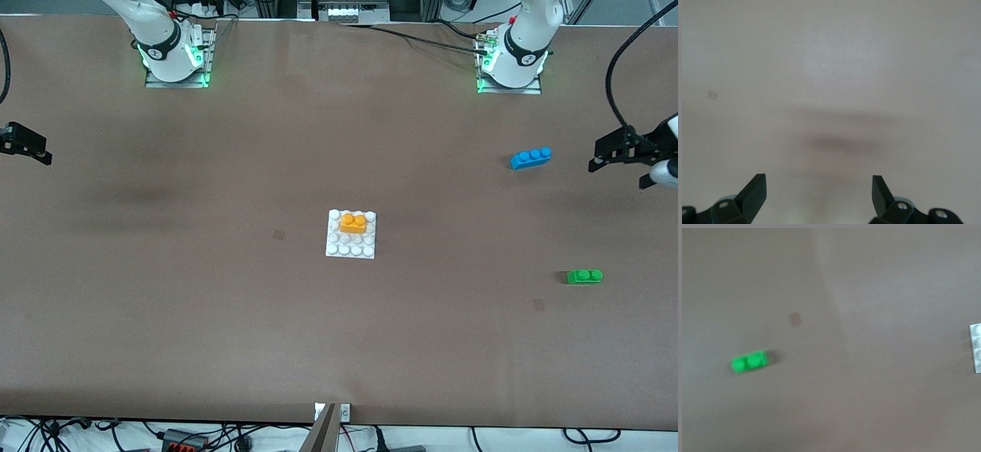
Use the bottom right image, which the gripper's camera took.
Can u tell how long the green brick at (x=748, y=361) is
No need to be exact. 7 cm
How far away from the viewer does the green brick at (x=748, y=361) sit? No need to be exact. 49 cm
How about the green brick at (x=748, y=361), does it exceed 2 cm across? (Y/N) Y
